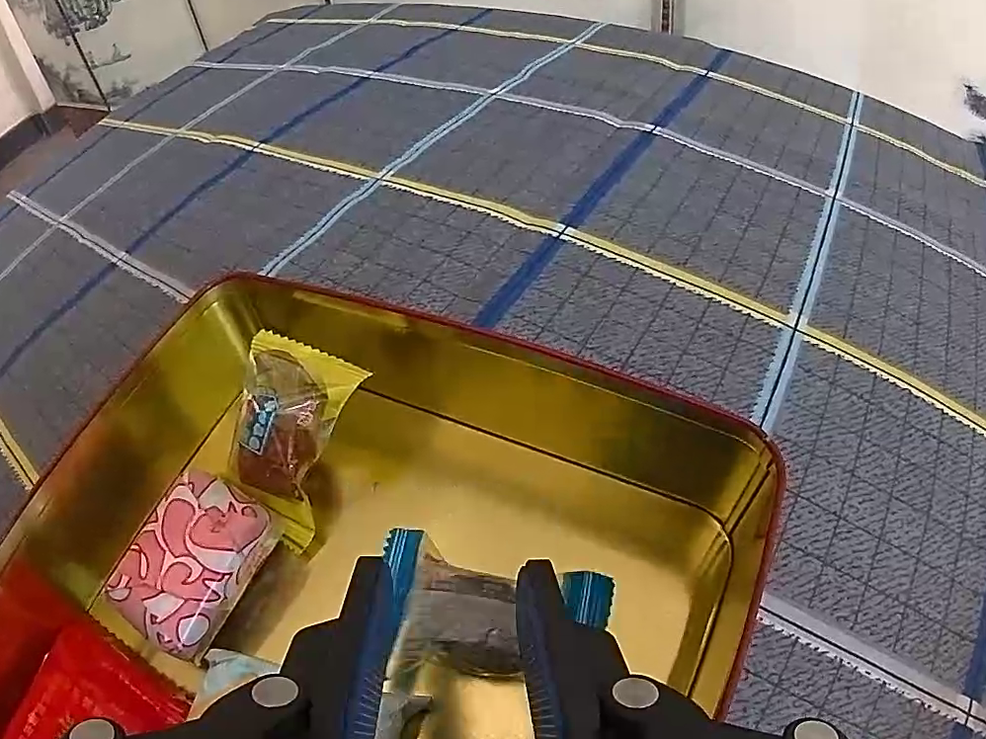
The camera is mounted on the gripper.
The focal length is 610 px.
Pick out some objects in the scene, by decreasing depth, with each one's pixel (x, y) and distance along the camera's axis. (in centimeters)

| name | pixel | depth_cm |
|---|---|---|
| yellow snack packet | [294, 395] | 17.3 |
| pink wrapped candy | [186, 569] | 15.0 |

